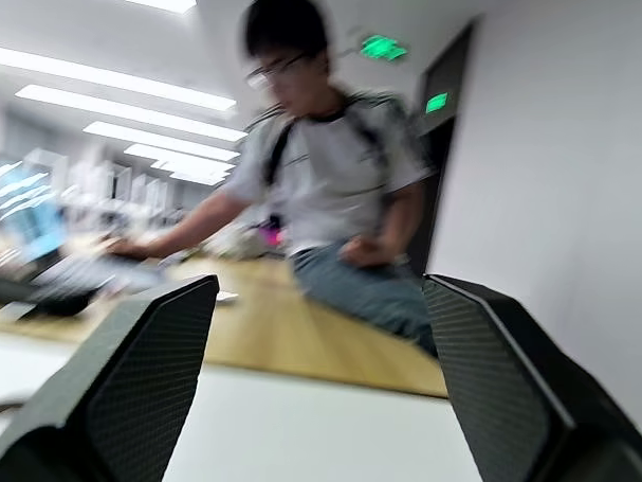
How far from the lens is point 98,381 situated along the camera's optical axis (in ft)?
0.179

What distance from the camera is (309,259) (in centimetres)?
104.0

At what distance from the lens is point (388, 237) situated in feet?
3.127

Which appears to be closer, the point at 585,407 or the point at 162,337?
the point at 585,407

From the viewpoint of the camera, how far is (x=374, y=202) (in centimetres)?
98.1

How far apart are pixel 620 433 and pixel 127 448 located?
82 mm

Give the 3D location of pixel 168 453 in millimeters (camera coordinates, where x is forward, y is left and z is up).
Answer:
(73, 36, -50)

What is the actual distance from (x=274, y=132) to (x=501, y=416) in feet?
3.326

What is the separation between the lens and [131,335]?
63 millimetres

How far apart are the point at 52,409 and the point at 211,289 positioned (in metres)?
0.052

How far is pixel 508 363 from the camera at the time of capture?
5.9cm

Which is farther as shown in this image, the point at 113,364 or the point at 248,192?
the point at 248,192

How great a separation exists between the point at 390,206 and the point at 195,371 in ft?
3.079

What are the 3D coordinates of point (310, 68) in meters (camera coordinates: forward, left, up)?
(0.854, 0.026, 0.436)

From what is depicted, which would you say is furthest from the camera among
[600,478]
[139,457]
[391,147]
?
[391,147]

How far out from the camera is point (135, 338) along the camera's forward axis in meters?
0.062

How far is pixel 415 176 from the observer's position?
37.12 inches

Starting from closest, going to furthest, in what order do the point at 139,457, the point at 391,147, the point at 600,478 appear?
the point at 600,478 < the point at 139,457 < the point at 391,147

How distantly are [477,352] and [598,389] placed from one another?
0.070 feet

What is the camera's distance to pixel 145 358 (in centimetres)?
6.4

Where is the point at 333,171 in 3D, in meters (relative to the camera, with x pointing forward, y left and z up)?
(0.952, -0.037, 0.202)

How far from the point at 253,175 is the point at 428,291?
3.139 feet

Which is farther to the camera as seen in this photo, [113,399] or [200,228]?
[200,228]
